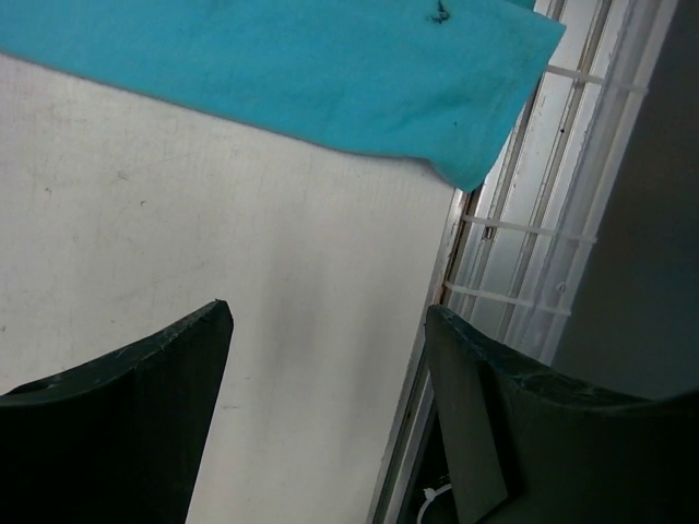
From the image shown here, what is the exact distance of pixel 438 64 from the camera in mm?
246

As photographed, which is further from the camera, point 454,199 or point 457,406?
point 454,199

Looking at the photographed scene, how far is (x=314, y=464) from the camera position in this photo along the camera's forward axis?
0.312m

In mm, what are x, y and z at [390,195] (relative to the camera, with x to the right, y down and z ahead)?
(31, -45, 274)

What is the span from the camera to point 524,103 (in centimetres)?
25.2

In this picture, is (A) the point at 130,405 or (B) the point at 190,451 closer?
(A) the point at 130,405

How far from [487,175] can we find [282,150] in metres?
0.133

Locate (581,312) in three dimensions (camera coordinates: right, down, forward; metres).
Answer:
(0.173, 0.034, 0.306)

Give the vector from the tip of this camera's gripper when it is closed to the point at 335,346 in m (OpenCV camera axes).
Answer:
(0.002, 0.038, 0.144)

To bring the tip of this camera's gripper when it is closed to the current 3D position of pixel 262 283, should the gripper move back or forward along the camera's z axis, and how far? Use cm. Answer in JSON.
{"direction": "forward", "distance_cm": 12.9}

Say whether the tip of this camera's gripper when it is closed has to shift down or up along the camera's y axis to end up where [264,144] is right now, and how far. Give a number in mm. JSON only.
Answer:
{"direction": "up", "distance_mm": 90}

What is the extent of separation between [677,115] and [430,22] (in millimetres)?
181

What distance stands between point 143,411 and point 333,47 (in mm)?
216

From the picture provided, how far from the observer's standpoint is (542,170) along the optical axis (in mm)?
282

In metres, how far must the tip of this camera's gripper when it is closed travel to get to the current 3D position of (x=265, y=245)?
0.134

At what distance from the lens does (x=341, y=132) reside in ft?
0.832

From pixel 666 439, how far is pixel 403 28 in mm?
248

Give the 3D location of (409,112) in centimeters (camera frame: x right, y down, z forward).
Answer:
(4.0, -9.0, 25.2)

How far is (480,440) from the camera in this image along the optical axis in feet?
0.290

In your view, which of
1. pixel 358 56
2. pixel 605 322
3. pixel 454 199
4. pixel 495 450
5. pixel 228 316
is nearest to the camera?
pixel 495 450

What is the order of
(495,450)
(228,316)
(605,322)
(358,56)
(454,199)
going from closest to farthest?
(495,450) → (228,316) → (358,56) → (454,199) → (605,322)

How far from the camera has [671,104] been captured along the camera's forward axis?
27.9 cm

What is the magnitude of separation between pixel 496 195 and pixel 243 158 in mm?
165

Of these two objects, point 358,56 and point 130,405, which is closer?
point 130,405

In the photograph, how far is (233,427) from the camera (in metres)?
0.299

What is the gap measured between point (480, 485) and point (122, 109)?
26.2 centimetres

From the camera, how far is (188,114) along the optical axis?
0.825ft
